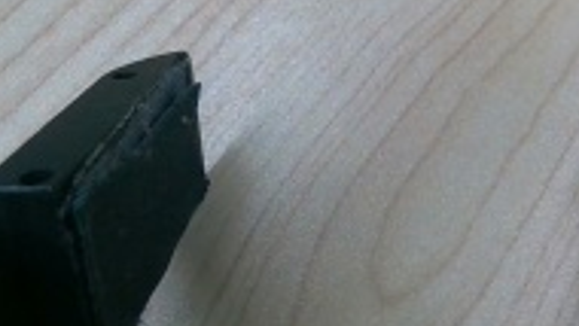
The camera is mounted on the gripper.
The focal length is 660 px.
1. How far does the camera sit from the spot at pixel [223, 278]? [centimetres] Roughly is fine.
10
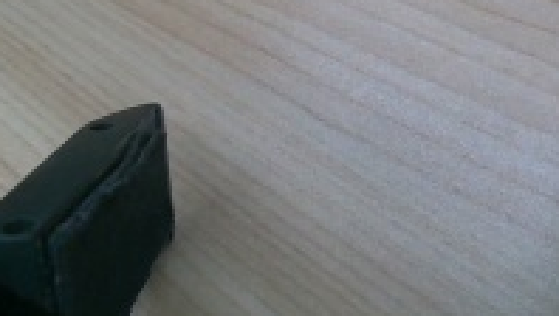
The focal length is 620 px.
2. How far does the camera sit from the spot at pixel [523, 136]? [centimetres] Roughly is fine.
11
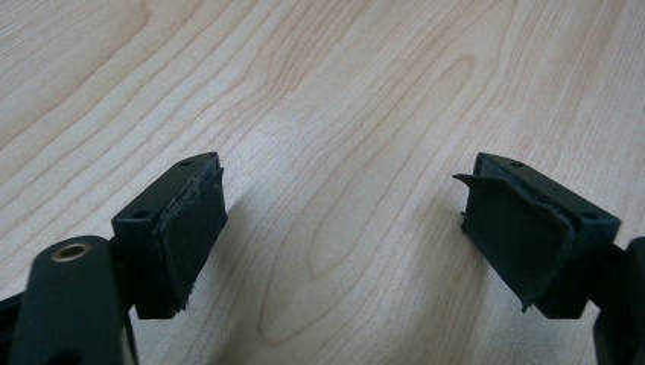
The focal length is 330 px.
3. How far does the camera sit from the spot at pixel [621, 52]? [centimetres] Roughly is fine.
13
